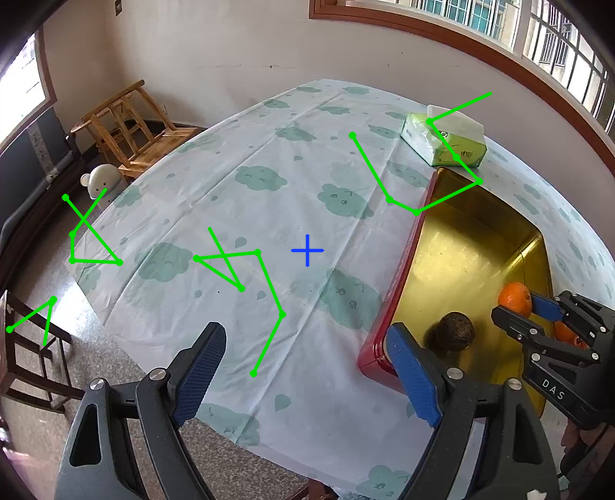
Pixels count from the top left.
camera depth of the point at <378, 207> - 25.4 cm.
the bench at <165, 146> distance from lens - 92.1 cm.
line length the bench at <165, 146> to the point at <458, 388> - 129.3 cm.
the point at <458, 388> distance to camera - 6.1 cm.
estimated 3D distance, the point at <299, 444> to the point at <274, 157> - 32.2 cm.
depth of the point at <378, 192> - 26.8 cm.
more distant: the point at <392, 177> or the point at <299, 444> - The point at <392, 177>.
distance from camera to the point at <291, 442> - 13.3 cm.
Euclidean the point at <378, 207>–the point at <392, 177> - 6.9 cm.
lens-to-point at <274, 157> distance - 30.0 cm.
